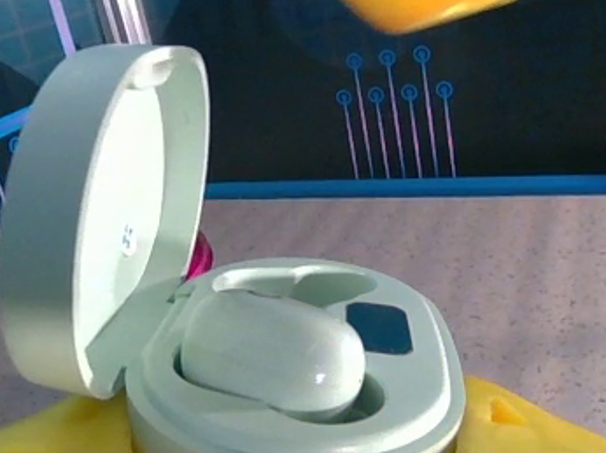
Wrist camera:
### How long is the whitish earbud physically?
0.021 m

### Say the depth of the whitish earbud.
0.073 m

